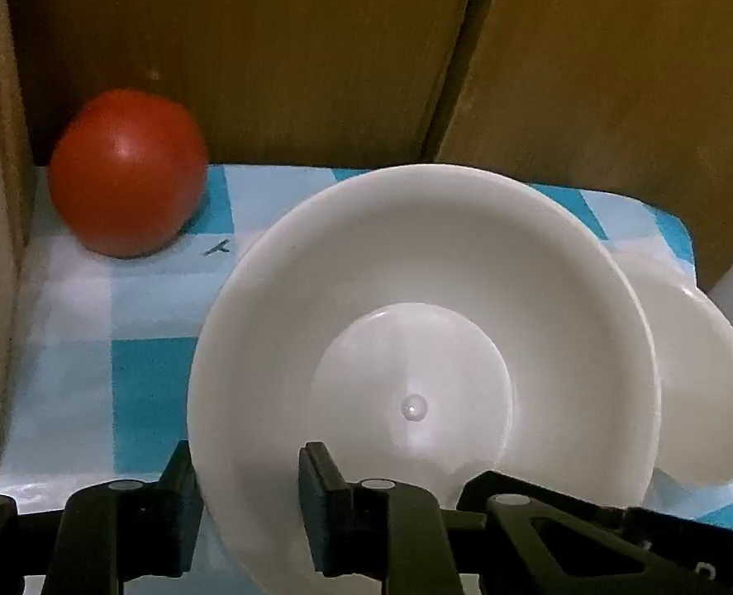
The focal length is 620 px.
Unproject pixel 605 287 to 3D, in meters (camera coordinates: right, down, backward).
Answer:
(0.058, -0.003, -0.142)

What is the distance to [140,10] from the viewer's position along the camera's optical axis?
8.98 inches

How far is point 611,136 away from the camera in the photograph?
0.35m

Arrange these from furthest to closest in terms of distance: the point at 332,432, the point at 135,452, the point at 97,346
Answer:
the point at 97,346, the point at 135,452, the point at 332,432

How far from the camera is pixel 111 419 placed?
0.653 feet

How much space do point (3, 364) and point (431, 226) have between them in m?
0.15

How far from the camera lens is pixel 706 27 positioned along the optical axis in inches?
11.57

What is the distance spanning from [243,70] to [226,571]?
21.2 cm

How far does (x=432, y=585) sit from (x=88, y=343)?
7.21 inches

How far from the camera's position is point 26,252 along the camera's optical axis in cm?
23.3

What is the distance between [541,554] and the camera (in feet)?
0.26

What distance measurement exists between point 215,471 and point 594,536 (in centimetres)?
8.3

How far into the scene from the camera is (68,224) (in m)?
0.23

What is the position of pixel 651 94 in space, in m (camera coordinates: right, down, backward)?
(0.174, -0.120, -0.328)

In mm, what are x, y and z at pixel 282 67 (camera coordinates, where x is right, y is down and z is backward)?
(-36, -107, -272)

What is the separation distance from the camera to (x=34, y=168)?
25.5cm

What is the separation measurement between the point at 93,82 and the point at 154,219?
0.08m

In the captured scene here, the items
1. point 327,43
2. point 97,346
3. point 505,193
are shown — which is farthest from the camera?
point 327,43

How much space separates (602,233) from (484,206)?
0.789 ft

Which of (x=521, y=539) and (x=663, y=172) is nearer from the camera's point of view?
(x=521, y=539)

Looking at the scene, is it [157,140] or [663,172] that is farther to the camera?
[663,172]

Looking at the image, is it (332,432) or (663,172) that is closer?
(332,432)

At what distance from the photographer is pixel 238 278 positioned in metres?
0.13
